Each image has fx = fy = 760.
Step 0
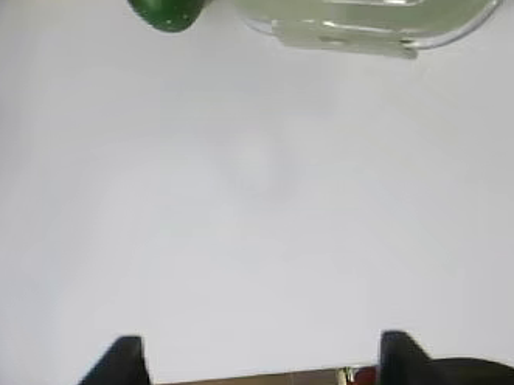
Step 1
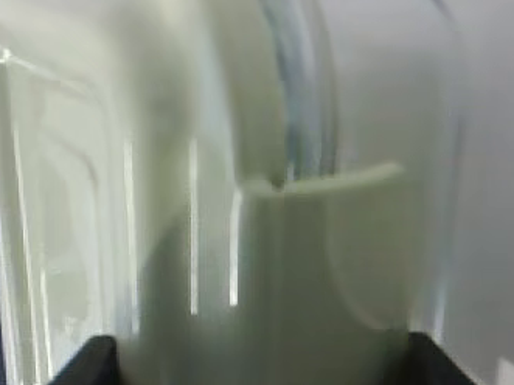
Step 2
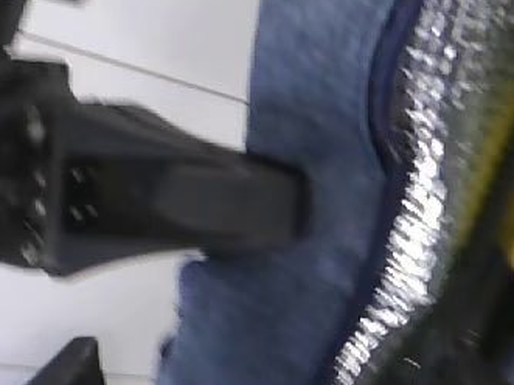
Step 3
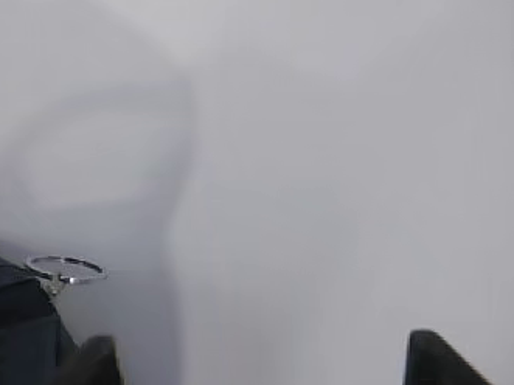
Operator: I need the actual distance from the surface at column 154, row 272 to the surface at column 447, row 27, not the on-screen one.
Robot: ~0.183 m
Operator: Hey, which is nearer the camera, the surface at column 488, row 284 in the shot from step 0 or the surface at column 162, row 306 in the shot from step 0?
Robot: The surface at column 488, row 284 in the shot from step 0
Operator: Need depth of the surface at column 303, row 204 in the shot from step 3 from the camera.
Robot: ~0.356 m
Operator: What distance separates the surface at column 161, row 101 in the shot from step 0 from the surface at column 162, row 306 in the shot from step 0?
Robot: ~0.096 m
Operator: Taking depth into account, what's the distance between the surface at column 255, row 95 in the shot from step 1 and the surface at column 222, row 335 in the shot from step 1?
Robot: ~0.030 m
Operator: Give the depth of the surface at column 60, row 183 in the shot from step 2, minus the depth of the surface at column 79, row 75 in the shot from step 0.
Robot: -0.176 m
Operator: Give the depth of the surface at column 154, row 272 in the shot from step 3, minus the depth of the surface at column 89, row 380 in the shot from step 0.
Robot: 0.253 m
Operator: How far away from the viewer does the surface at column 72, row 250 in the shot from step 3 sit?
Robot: ~0.361 m
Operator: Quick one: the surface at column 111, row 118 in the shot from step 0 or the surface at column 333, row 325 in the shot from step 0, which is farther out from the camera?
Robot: The surface at column 111, row 118 in the shot from step 0
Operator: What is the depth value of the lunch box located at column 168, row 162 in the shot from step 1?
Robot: ~0.092 m
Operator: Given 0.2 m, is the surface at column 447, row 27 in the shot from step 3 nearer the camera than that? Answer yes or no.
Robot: No
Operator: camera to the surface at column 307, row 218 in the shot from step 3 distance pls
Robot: ~0.354 m
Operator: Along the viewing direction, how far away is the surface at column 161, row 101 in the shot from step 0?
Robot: ~0.359 m
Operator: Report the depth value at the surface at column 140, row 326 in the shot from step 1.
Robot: ~0.100 m
